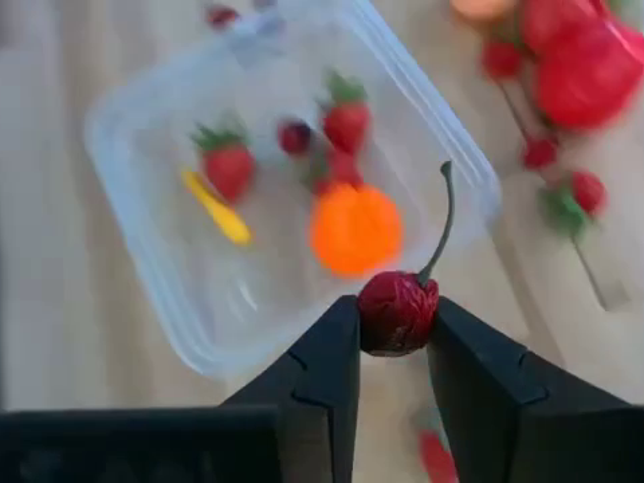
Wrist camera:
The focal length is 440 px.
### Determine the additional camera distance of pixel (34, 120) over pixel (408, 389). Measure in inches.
3.9

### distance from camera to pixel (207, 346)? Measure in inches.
10.7

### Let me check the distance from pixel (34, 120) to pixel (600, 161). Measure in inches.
15.7

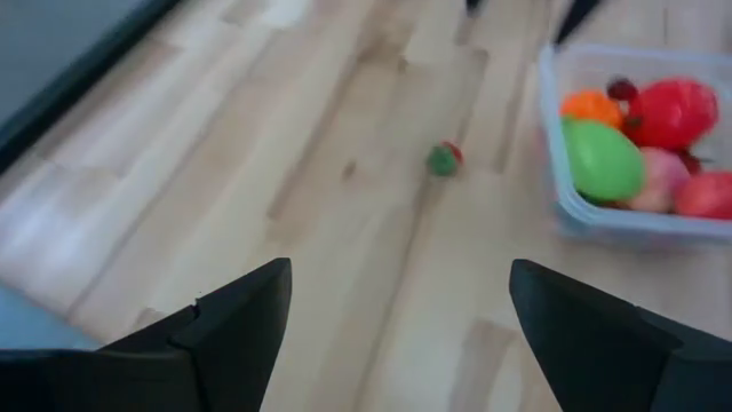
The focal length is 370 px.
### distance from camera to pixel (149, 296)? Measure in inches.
10.6

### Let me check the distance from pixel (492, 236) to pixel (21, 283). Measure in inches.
14.2

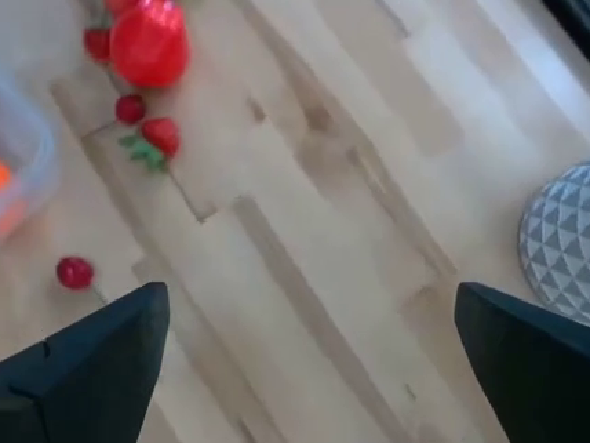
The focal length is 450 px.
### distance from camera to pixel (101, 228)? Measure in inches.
12.5

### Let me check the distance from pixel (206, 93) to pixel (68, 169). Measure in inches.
4.6

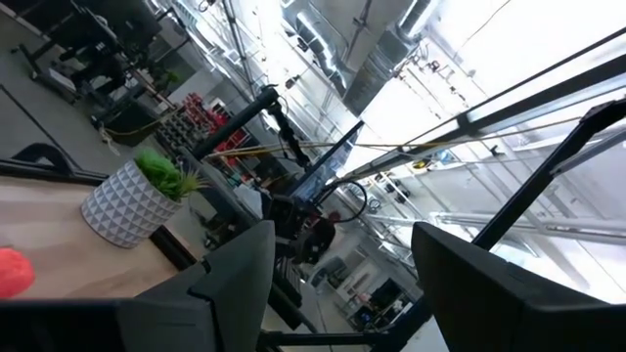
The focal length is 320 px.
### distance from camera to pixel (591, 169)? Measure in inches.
107.9

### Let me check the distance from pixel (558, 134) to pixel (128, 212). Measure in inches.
135.7

